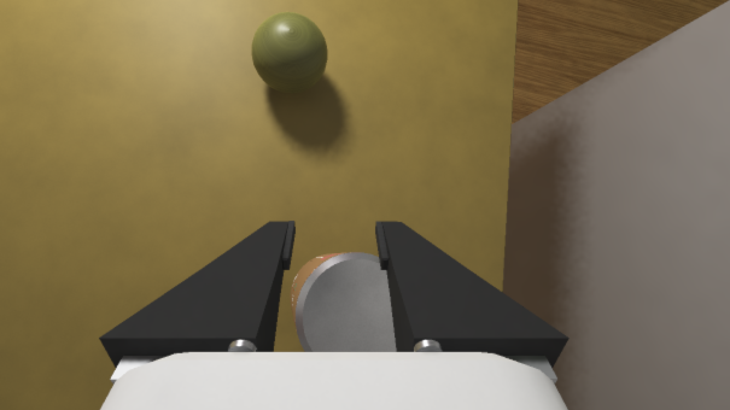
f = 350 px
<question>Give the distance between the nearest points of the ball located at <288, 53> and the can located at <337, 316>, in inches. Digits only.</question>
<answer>6</answer>
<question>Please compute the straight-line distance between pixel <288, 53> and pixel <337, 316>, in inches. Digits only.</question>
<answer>8</answer>
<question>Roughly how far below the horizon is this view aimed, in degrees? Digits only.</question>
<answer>74</answer>
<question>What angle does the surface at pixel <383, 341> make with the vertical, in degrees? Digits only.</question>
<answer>90</answer>
